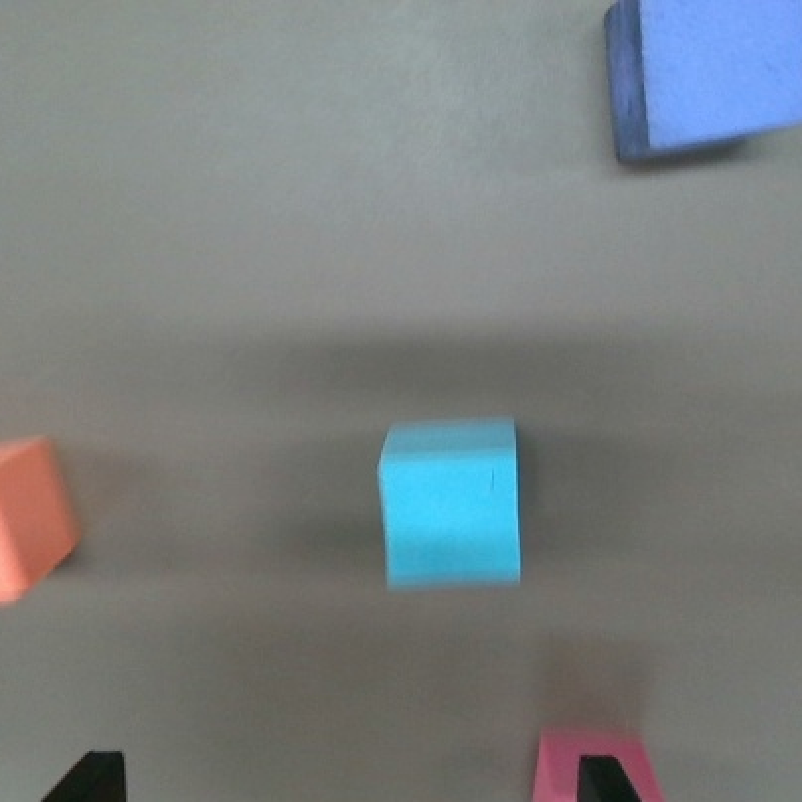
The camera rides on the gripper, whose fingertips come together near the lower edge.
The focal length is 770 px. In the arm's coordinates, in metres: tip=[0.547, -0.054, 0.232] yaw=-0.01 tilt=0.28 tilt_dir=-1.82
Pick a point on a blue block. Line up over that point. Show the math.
Blue block: at (447, 473)
Going straight down, the gripper lands at: (406, 476)
Error right in the image ≈ 0.018 m
Error up in the image ≈ 0.002 m
Image right, in the arm's axes = (cos(yaw), sin(yaw)) = (cos(-0.01), sin(-0.01)) = (1.000, -0.010)
Image up, in the arm's axes = (-sin(yaw), cos(yaw)) = (0.010, 1.000)
Move = error right × image right + error up × image up = 0.018 × (1.000, -0.010) + 0.002 × (0.010, 1.000) = (0.018, 0.002) m
Target = tip + move = (0.547, -0.054) + (0.018, 0.002) = (0.565, -0.052) m
Distance to move = √(0.018² + 0.002²) = 0.018 m
Lined up to begin with (within 0.02 m)? 0.018 < 0.02, so yes
